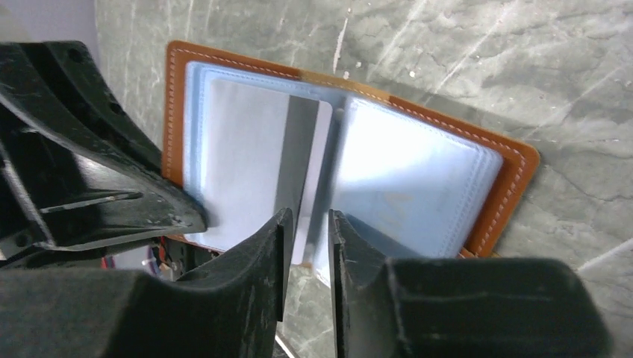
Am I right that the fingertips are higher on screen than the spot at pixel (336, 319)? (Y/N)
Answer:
Y
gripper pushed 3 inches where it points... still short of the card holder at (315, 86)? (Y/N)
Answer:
N
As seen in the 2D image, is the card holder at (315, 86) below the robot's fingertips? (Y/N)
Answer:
N
